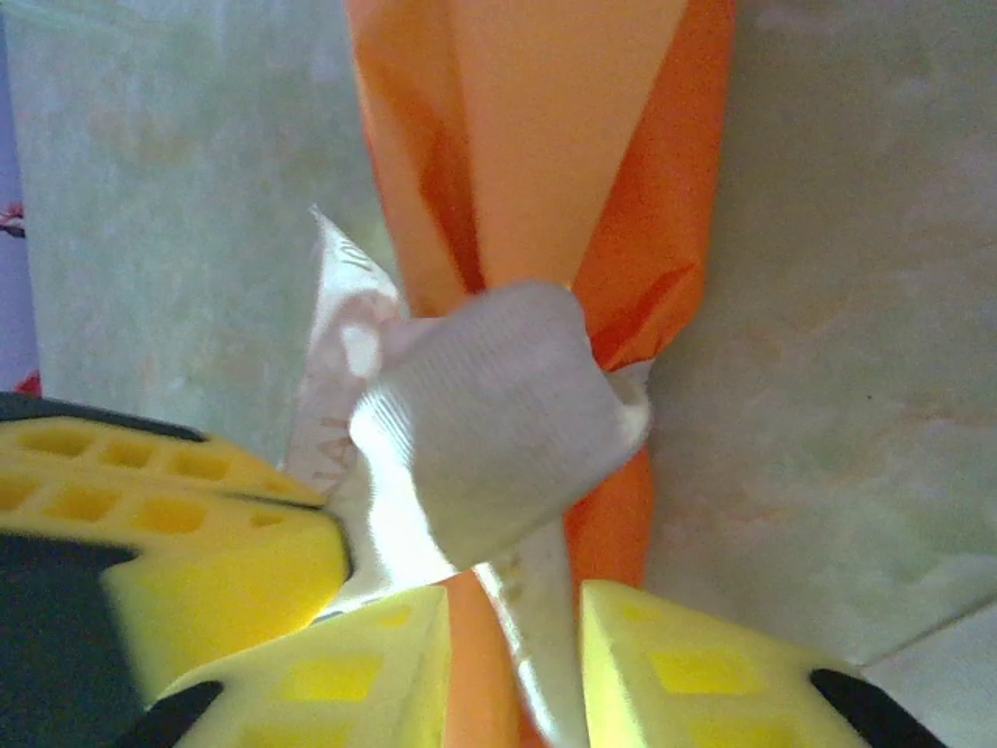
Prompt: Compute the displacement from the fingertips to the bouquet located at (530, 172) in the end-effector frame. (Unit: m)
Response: 0.003 to the right / 0.059 up / 0.052 forward

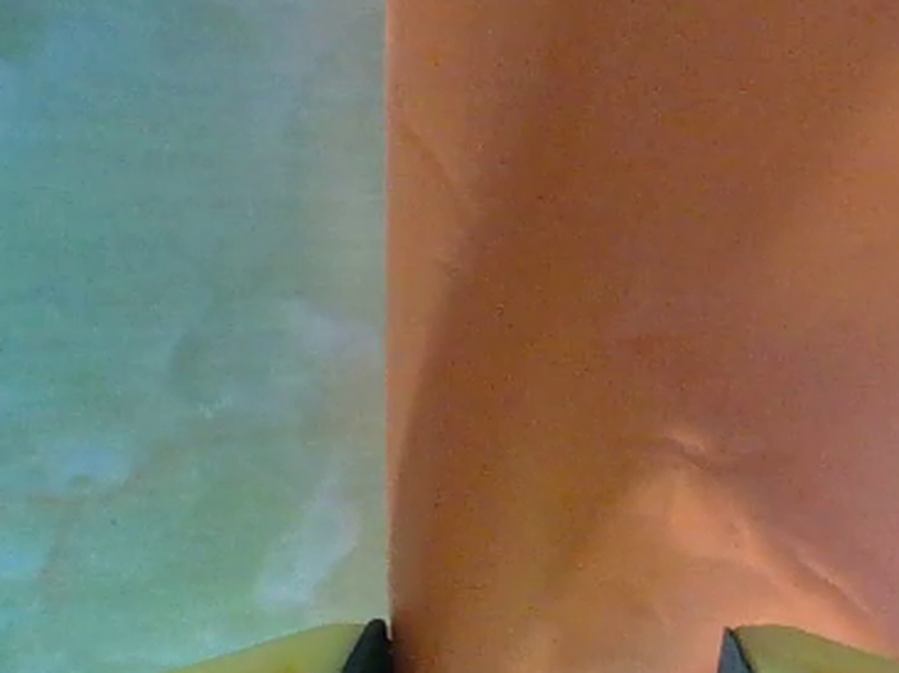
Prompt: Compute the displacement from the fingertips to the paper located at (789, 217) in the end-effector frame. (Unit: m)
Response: 0.028 to the right / 0.026 up / 0.038 forward

